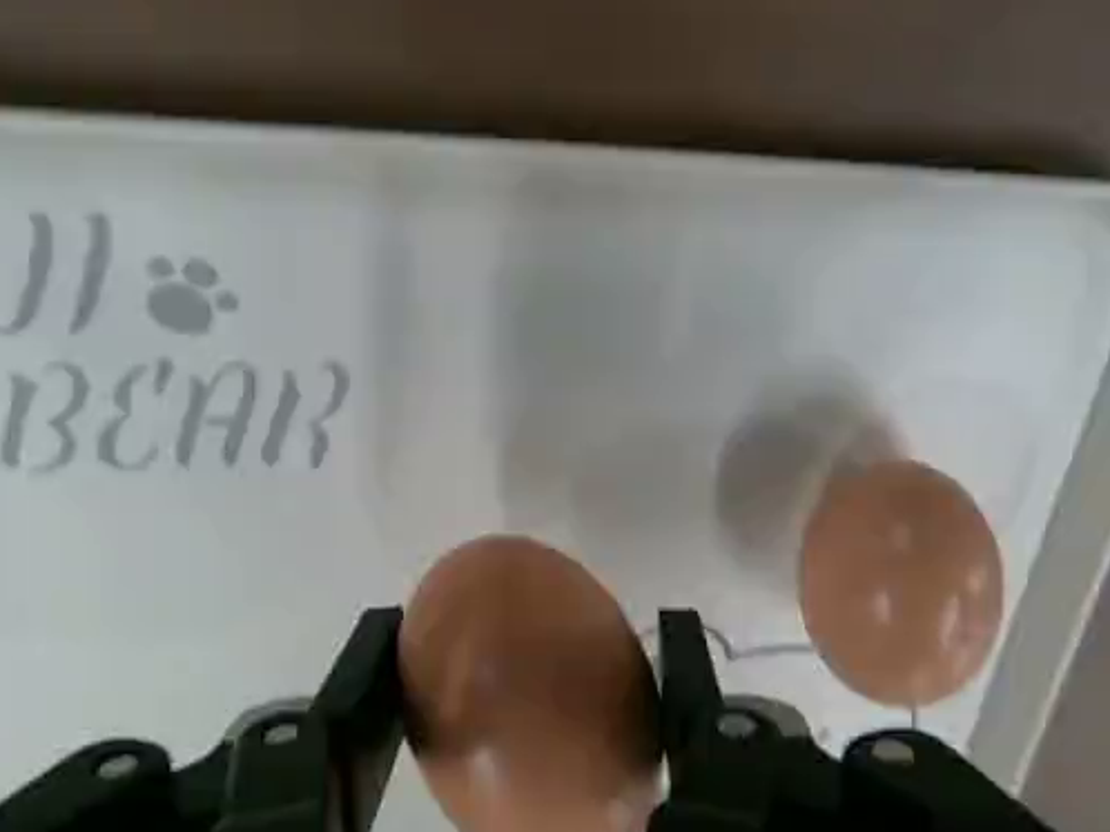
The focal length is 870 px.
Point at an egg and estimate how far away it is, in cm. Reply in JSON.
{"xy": [901, 563], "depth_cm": 18.0}
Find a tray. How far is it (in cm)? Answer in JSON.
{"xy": [208, 373], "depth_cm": 16.7}
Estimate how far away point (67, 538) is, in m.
0.176
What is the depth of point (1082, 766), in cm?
26.4
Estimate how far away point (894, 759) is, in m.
0.098
